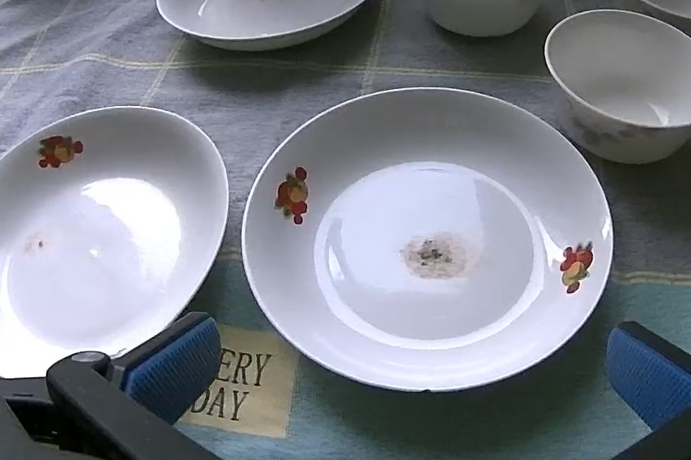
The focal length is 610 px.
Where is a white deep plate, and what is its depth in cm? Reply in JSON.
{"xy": [416, 228], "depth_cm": 32.4}
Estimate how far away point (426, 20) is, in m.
0.46
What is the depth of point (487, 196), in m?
0.34
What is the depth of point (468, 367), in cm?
26.0
